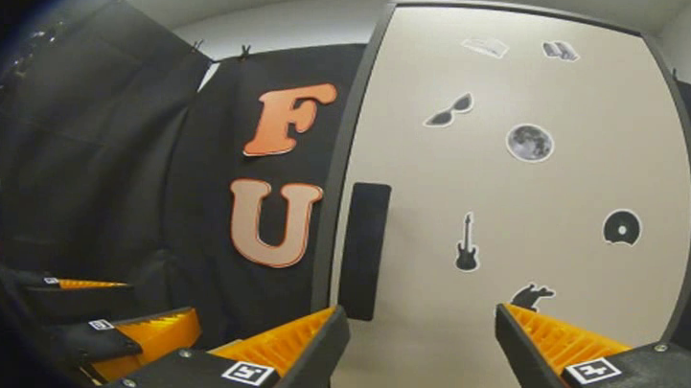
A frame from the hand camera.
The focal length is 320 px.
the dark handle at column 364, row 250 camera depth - 11 inches.
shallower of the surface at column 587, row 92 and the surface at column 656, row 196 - The surface at column 656, row 196.
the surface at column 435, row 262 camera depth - 10 inches.
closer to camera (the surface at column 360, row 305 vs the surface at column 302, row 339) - The surface at column 302, row 339.
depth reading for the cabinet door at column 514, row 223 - 9 inches.
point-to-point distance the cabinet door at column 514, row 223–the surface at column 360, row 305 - 6 inches.
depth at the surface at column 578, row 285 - 8 inches.
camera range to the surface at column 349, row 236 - 11 inches.
